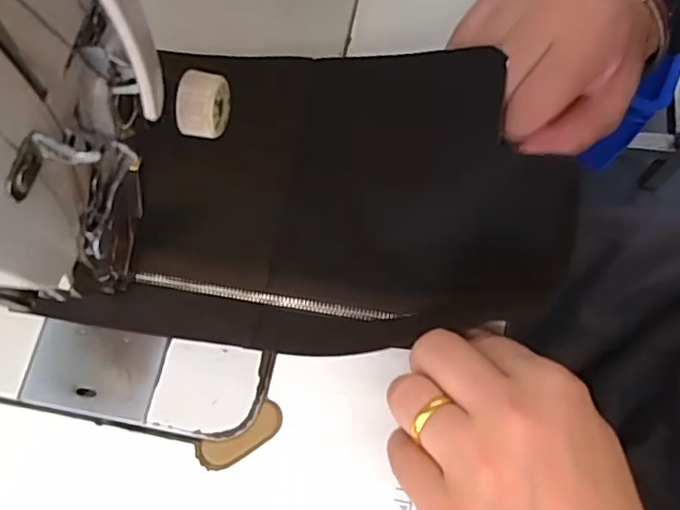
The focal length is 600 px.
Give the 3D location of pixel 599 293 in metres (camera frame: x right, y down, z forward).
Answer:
(0.195, 0.030, 0.448)

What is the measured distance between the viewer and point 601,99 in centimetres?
28.7

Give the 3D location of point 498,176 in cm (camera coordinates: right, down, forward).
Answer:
(7.6, -3.7, 29.0)

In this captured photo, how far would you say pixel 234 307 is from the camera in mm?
303

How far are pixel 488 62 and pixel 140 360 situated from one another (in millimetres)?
220

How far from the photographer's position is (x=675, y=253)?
1.554 ft

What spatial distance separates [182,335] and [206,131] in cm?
12.8

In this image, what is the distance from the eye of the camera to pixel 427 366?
0.238 meters

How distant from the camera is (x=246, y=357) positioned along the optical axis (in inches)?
11.60

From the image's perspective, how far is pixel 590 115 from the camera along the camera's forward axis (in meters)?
0.288

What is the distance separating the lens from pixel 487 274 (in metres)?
0.291

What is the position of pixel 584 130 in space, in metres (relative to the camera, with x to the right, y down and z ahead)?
(0.116, -0.058, 0.289)

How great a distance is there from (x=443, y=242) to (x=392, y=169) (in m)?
0.047

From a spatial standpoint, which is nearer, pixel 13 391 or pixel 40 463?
pixel 13 391

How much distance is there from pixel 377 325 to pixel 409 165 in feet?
0.277

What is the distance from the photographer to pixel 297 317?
0.300m

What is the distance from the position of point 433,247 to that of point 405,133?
0.060 m

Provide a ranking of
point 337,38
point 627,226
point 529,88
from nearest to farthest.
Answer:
1. point 529,88
2. point 337,38
3. point 627,226

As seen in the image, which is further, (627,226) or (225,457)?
(627,226)

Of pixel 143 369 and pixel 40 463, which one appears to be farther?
pixel 40 463

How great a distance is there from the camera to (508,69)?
10.99 inches

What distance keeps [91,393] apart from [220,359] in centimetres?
6.5

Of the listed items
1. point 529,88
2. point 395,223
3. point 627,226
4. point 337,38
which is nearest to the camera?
point 529,88
